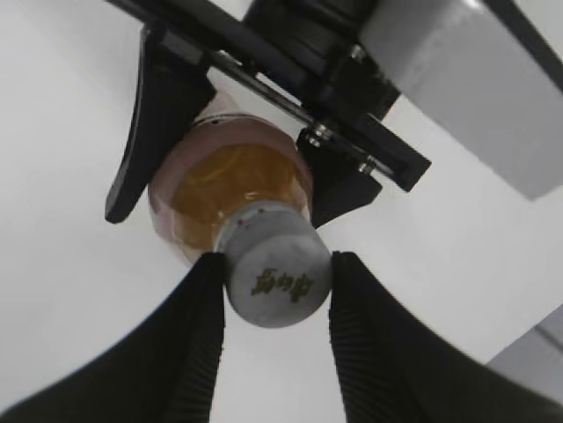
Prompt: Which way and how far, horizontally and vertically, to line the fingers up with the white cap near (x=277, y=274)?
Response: Roughly 1 millimetre to the left and 9 millimetres up.

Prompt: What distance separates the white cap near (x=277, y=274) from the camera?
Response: I'd say 111 millimetres.

